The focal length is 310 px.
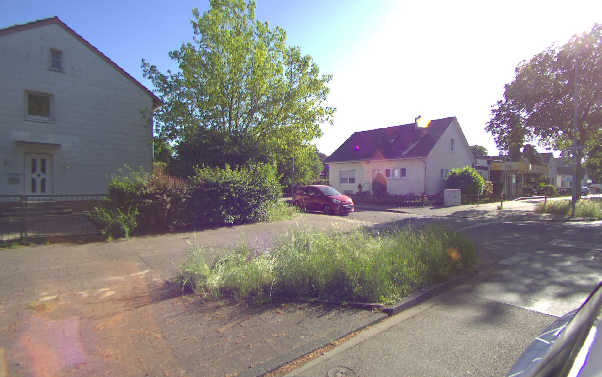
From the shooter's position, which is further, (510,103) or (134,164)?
(510,103)

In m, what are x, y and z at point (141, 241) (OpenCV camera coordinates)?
(-3.78, 1.31, 7.55)

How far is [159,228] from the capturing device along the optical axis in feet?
28.2

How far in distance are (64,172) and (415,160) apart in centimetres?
2289

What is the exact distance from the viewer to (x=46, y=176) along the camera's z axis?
1436 centimetres

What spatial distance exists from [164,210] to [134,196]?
0.83m

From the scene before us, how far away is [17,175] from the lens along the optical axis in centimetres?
1356

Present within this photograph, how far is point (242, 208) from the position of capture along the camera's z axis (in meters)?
10.2

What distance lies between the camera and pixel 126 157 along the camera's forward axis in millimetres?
16324

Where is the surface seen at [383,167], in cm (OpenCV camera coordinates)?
(761, -147, 2725)

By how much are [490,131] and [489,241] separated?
50.1 ft

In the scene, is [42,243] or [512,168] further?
[512,168]

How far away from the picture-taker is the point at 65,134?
1468 cm

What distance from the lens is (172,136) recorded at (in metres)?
14.9

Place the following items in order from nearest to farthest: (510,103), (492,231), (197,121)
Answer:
(492,231) → (197,121) → (510,103)

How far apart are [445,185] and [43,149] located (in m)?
26.5

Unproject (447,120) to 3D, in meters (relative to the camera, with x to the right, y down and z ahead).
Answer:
(12.88, -5.31, 26.70)

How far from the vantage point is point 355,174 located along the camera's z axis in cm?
2981

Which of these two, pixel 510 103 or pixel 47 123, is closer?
pixel 47 123

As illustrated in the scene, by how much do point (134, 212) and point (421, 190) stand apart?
21.4 m

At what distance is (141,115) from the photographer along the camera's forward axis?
16.8 metres

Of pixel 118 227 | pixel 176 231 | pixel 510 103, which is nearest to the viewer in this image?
pixel 118 227

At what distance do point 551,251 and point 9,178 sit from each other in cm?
1939
